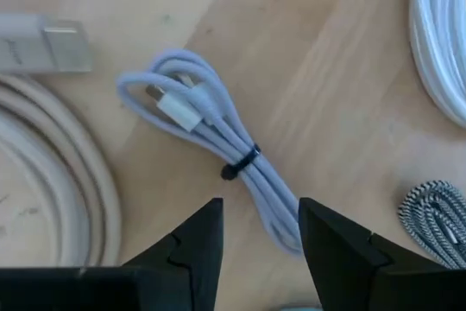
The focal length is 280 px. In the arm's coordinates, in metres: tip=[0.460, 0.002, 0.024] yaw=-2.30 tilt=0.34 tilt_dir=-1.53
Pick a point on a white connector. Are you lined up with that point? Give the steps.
White connector: at (20, 43)
Spot straight below the gripper: (248, 197)
Offset right in the image ≈ -0.082 m
Offset up in the image ≈ 0.058 m
Image right, in the arm's axes = (cos(yaw), sin(yaw)) = (cos(-2.30), sin(-2.30)) = (-0.666, -0.746)
Image up, in the arm's axes = (-sin(yaw), cos(yaw)) = (0.746, -0.666)
Move = offset right × image right + offset up × image up = -0.082 × (-0.666, -0.746) + 0.058 × (0.746, -0.666) = (0.098, 0.023) m
Goal = tip + move = (0.460, 0.002) + (0.098, 0.023) = (0.558, 0.025) m
Length of the move = √(0.098² + 0.023²) = 0.101 m
Lined up (within 0.02 m)? 0.101 ≥ 0.02, so no
